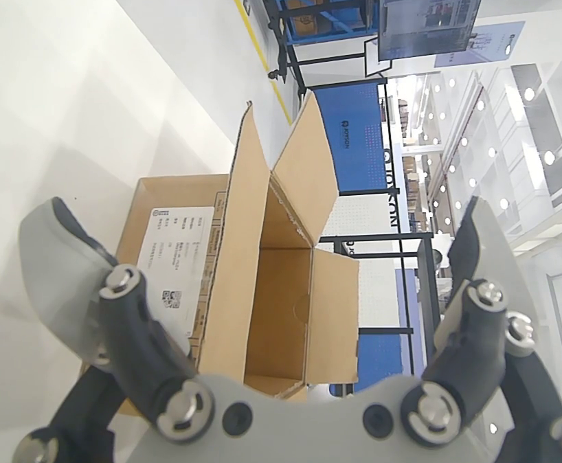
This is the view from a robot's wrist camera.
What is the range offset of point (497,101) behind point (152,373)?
About 478 centimeters
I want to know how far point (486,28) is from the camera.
About 282 centimeters
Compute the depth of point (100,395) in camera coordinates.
About 8 centimeters
